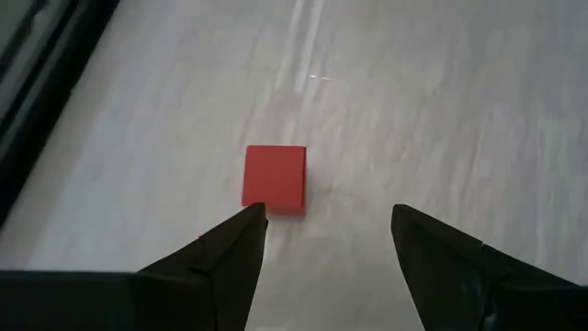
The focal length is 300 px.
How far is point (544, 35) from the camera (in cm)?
19.4
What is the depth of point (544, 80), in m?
0.185
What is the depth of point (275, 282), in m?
0.156
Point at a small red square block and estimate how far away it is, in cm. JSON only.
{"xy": [274, 177], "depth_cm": 14.1}
